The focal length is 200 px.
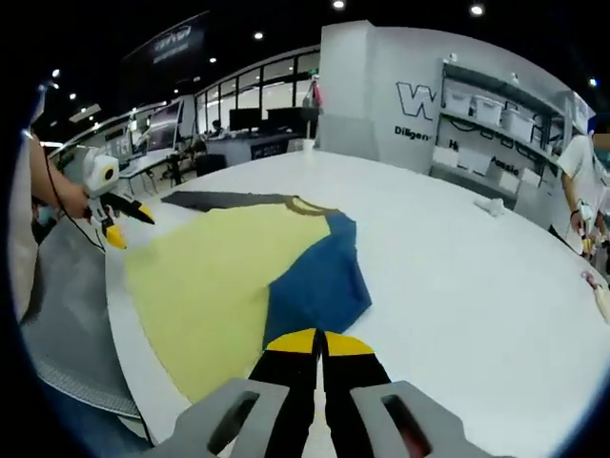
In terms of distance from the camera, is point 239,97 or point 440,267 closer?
point 440,267

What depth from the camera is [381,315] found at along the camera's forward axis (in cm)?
23.5

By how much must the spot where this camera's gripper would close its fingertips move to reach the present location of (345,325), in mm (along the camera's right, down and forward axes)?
(22, 46, 91)

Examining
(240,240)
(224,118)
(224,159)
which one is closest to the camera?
(240,240)

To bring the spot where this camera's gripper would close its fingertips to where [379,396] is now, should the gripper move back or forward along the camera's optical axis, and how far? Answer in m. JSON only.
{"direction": "back", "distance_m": 0.079}

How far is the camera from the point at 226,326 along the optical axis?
0.688ft

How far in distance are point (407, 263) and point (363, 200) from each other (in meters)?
0.261

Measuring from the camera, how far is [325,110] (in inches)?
94.75

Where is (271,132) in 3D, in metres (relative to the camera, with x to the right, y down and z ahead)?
(-0.621, -1.457, 2.446)

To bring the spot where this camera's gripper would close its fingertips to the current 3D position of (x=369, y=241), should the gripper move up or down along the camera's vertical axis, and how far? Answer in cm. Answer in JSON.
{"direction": "up", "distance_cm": 5.0}

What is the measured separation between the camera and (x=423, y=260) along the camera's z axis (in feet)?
1.071

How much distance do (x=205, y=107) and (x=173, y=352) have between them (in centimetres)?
690.5

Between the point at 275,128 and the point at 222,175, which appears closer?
the point at 222,175

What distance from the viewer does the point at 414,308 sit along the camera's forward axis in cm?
24.1

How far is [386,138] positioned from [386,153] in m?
0.199

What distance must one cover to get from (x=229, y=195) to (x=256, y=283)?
1.233 feet

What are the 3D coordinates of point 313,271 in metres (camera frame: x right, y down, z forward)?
(-0.005, 0.045, 0.278)

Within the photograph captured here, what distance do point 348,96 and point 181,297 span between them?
279.2 centimetres

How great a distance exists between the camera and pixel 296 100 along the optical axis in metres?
3.293

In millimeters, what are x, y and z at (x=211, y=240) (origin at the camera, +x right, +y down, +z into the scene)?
(-203, 4, 353)

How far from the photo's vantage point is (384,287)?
27.6 cm

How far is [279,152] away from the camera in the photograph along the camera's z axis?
95.31 inches

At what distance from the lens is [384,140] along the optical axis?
235.7 centimetres

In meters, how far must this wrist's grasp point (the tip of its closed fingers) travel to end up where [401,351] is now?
0.128

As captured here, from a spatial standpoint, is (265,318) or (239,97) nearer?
(265,318)

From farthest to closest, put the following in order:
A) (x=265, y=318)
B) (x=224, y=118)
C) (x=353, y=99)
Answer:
(x=224, y=118) → (x=353, y=99) → (x=265, y=318)

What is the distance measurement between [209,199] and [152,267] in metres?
0.286
